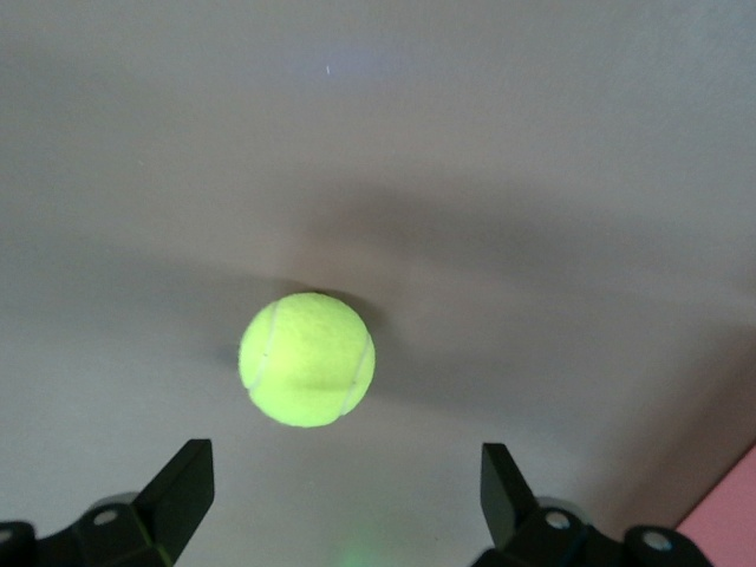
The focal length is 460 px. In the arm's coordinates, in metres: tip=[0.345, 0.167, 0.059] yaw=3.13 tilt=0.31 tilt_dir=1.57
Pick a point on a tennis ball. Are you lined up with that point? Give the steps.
Tennis ball: pixel (307, 359)
Where the gripper would land: (354, 393)
Gap right in the picture ≈ -0.018 m
Gap up in the picture ≈ 0.022 m
Picture right, in the arm's axes = (cos(yaw), sin(yaw)) = (cos(3.13), sin(3.13)) = (-1.000, 0.012)
Picture up, in the arm's axes = (-sin(yaw), cos(yaw)) = (-0.012, -1.000)
Move = gap right × picture right + gap up × picture up = -0.018 × (-1.000, 0.012) + 0.022 × (-0.012, -1.000) = (0.018, -0.022) m
New position = tip + move = (0.345, 0.167) + (0.018, -0.022) = (0.363, 0.145) m
Length of the move = √(0.018² + (-0.022)²) = 0.028 m
Lined up (within 0.02 m)? 0.028 ≥ 0.02, so no
